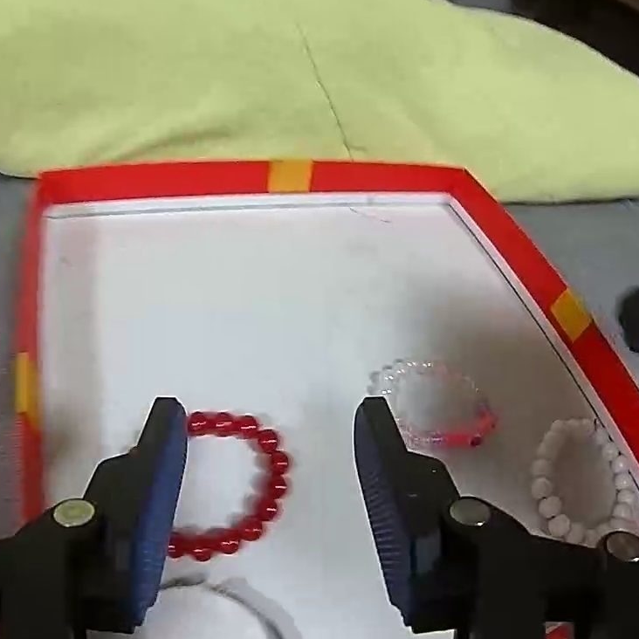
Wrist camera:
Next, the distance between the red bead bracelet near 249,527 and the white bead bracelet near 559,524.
About 0.130 metres.
